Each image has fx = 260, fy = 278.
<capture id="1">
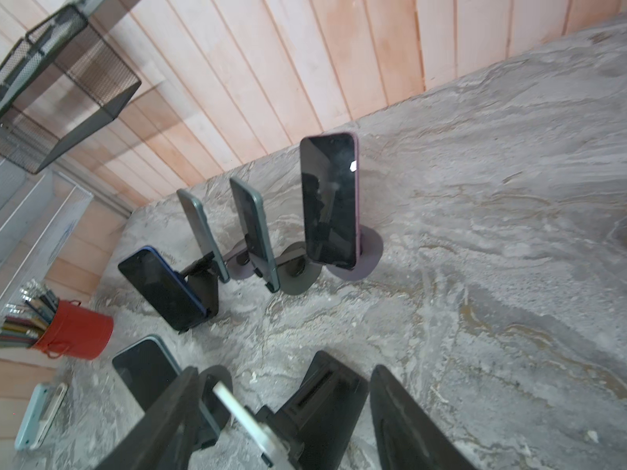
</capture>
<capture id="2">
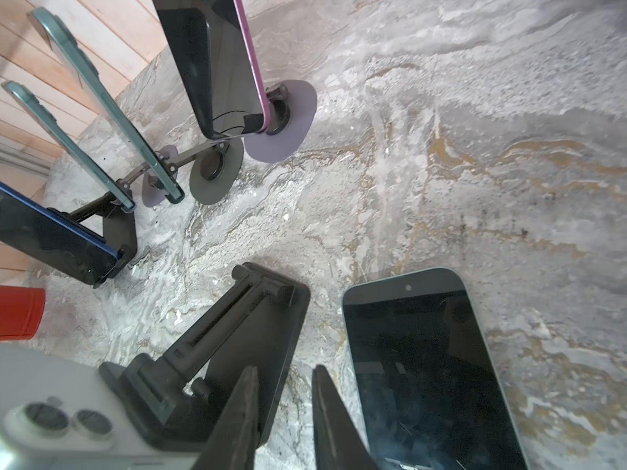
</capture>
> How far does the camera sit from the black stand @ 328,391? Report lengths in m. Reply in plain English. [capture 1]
From the lens, the black stand @ 328,391 is about 0.273 meters away.
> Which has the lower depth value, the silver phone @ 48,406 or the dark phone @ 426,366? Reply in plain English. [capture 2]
Of the silver phone @ 48,406 and the dark phone @ 426,366, the lower depth value goes to the silver phone.
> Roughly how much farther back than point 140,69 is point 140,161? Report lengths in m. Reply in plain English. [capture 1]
Point 140,161 is more remote from the camera than point 140,69 by 0.186 meters.
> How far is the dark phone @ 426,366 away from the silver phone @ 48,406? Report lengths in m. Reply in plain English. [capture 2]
In the real scene, the dark phone @ 426,366 and the silver phone @ 48,406 are separated by 0.174 meters, point to point.
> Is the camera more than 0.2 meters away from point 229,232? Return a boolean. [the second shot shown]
True
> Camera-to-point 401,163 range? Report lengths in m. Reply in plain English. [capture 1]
The distance between the lens and point 401,163 is 0.432 meters.
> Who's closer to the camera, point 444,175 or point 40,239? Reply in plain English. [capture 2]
Of point 444,175 and point 40,239, the lower depth value goes to point 444,175.
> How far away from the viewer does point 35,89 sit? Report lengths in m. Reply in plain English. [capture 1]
Point 35,89 appears at a camera distance of 0.516 meters.
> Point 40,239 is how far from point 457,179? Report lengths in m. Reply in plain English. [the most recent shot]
Point 40,239 lies at a distance from point 457,179 of about 0.416 meters.
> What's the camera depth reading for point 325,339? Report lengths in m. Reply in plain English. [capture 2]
The z-distance from the camera to point 325,339 is 0.187 meters.
